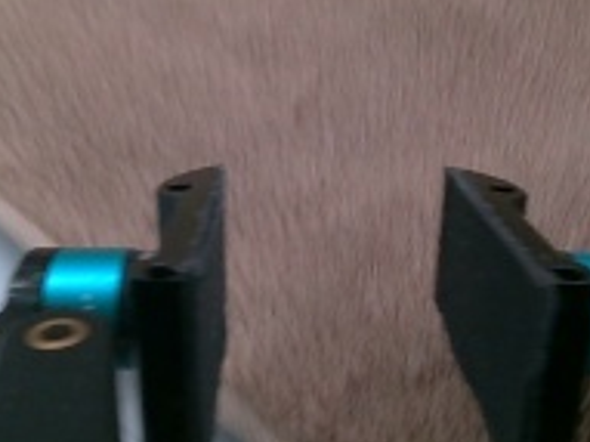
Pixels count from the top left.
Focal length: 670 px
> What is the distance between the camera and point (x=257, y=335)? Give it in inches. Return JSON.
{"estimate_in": 5.5}
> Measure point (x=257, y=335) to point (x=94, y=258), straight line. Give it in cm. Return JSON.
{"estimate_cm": 6.2}
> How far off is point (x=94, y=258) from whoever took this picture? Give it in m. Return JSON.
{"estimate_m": 0.083}
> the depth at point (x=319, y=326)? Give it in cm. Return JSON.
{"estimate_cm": 14.2}
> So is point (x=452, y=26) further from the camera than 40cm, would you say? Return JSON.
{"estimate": false}
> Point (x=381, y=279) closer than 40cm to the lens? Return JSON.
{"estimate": true}
